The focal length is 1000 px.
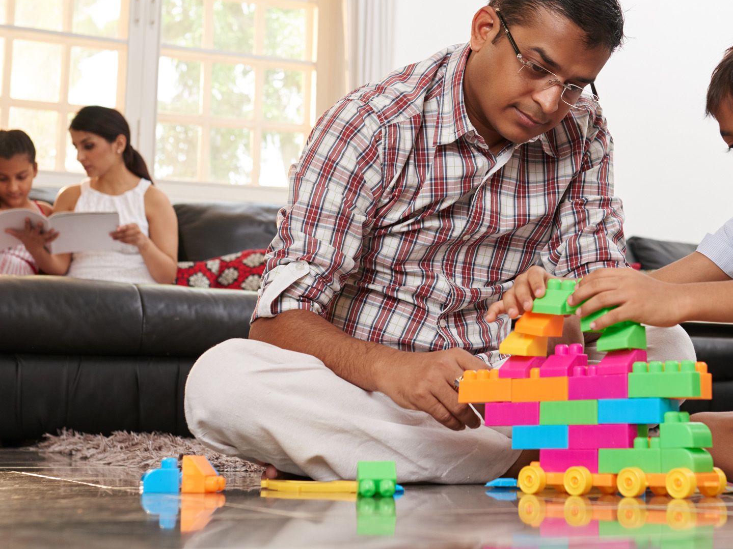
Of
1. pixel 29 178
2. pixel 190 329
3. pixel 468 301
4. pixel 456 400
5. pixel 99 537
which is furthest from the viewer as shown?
pixel 29 178

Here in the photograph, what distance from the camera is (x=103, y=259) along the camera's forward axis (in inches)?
124

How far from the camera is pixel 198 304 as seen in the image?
2.67 meters

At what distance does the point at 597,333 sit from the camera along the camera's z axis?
1.33 metres

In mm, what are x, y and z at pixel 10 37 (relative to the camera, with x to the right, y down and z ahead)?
(-1442, -968, 4385)

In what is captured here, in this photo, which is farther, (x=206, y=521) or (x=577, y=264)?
(x=577, y=264)

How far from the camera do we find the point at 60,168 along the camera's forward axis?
14.4ft

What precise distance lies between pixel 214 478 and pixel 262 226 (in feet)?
8.53

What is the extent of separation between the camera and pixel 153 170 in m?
4.50

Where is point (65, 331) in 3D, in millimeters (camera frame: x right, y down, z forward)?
(-721, 141, 2542)

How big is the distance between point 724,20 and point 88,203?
3412 mm

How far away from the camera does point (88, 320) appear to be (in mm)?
2560

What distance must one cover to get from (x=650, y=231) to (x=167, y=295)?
292cm

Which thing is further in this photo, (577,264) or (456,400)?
(577,264)

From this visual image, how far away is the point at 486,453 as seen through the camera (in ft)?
4.70

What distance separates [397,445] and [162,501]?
1.27 feet

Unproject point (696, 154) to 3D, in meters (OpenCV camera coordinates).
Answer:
(1.68, -0.61, 4.95)

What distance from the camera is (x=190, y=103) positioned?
4.60 meters

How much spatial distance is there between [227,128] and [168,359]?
2.14 m

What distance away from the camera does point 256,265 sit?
3.19 meters

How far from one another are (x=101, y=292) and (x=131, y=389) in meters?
0.25

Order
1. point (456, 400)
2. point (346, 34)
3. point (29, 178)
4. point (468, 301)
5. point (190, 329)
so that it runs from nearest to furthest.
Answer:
point (456, 400), point (468, 301), point (190, 329), point (29, 178), point (346, 34)

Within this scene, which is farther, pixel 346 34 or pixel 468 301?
pixel 346 34
